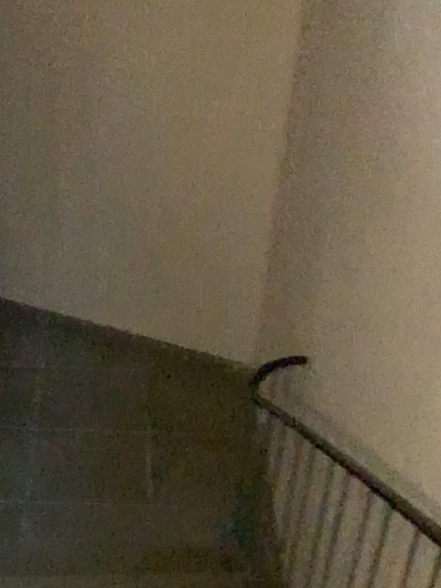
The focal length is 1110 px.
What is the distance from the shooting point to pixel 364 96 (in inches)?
145

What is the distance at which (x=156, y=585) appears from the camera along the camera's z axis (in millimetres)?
4417

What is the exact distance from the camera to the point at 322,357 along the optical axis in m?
4.04

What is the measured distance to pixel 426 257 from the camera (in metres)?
2.96

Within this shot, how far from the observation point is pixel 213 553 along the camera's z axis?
4.94 meters

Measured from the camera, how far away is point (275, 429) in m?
4.54

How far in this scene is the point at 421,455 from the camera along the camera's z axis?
290 cm
